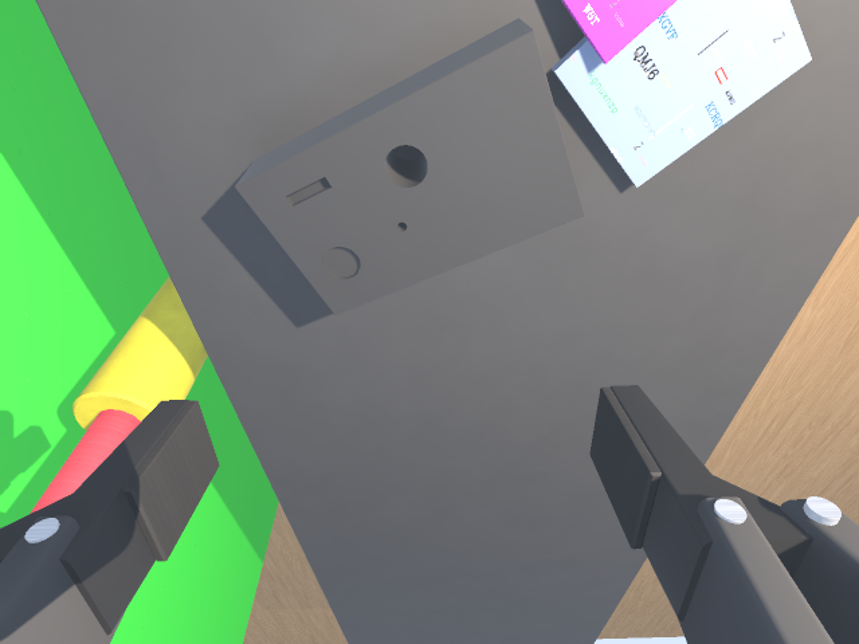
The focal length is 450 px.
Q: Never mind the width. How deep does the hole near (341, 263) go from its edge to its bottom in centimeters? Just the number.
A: 0.3
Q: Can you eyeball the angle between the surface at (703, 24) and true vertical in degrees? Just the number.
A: 90
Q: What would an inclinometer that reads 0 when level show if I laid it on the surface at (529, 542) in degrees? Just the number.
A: 0
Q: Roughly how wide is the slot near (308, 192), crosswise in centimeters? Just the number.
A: 0.8
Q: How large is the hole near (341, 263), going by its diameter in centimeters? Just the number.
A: 2.7
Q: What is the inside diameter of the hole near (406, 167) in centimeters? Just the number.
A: 2.6
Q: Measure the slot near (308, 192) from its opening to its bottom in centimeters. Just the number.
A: 0.5
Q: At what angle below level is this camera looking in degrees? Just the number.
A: 50
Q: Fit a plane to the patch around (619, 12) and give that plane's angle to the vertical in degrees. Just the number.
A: 81
